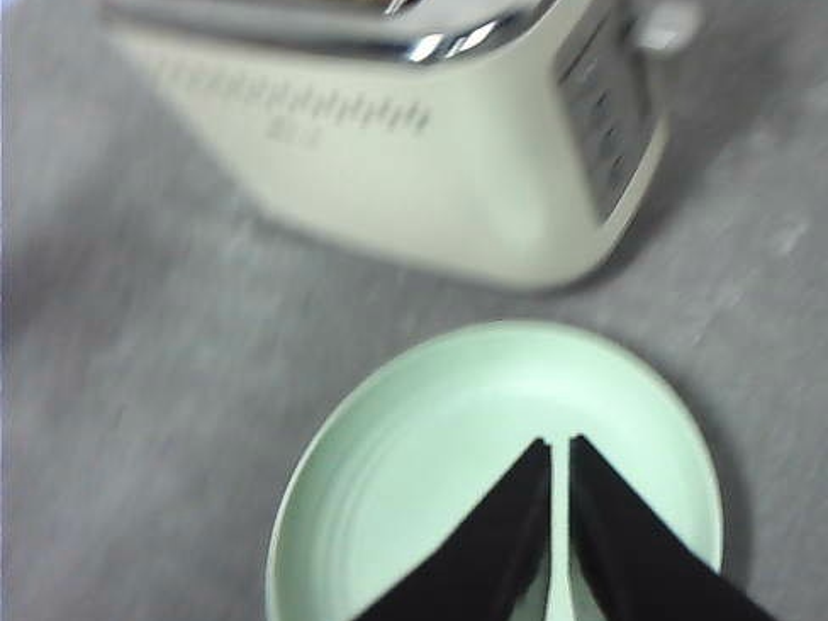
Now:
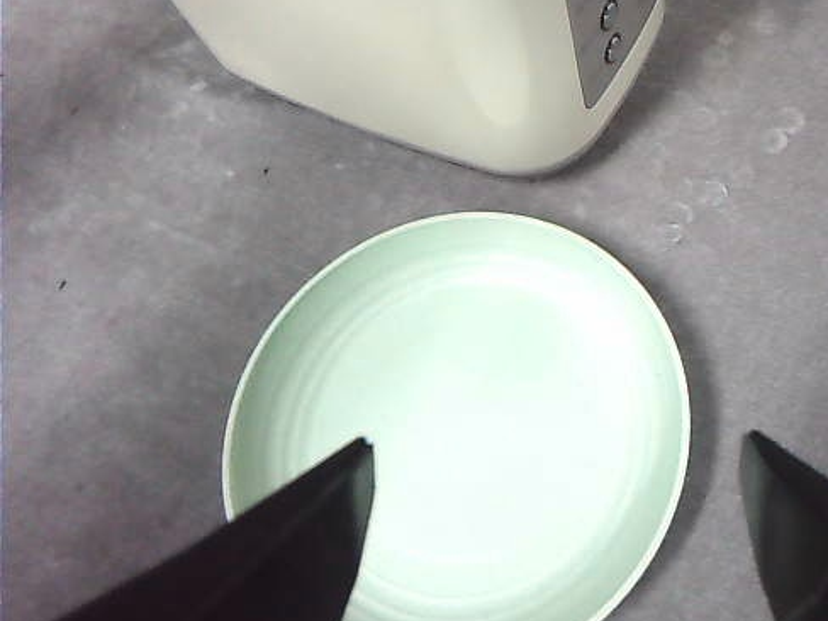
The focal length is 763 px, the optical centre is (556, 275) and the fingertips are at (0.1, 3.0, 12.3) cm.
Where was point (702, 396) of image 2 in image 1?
[734, 491]
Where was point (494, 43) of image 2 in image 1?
[506, 176]
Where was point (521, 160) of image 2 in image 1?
[543, 275]
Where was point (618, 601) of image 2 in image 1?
out of view
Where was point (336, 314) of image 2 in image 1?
[373, 429]
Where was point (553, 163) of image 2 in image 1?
[573, 276]
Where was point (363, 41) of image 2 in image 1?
[390, 183]
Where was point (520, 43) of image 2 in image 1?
[529, 174]
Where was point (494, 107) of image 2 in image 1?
[513, 231]
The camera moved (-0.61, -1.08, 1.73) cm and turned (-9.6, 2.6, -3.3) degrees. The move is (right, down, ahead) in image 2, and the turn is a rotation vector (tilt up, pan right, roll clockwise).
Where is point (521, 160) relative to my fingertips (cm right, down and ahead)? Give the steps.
In image 1: (543, 275)
Lens distortion: small
With the camera's turn undone = (543, 275) rotated by (9.6, -2.6, 3.3) degrees = (512, 144)
Shift in y = 144 - 160 = -16 px
Pixels from centre = 144 - 275 = -131 px
Depth = (focal length * move down - pixels from centre * move ahead) / shift = (763 * (-1.08) - (-131) * 1.73) / (-16) = (-824.04 - (-226.63)) / (-16) = -597.41 / (-16) = 37.3 cm
Right of the camera = (x - centre x) * depth / focal length = (521 - 556) * 37.3 / 763 = -1.7 cm
Down from the camera = (y - centre y) * depth / focal length = (160 - 275) * 37.3 / 763 = -5.6 cm
From the fingertips = (right, down, depth) - fingertips = (-1.7, -5.6, 37.3) - (0.1, 3.0, 12.3) = (-1.8, -8.6, 25.0) cm
If I closed now, would that point be between the fingertips? no
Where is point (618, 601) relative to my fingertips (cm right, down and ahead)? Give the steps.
In image 1: out of view, so can't triangulate
Estimated depth: about 28.2 cm
Right of the camera = (x - centre x) * depth / focal length = (618 - 556) * 28.2 / 763 = 2.3 cm
Down from the camera = (y - centre y) * depth / focal length = (601 - 275) * 28.2 / 763 = 12.0 cm
From the fingertips = (right, down, depth) - fingertips = (2.3, 12.0, 28.2) - (0.1, 3.0, 12.3) = (2.2, 9.0, 15.9) cm
If I closed now, would that point be between the fingertips? no
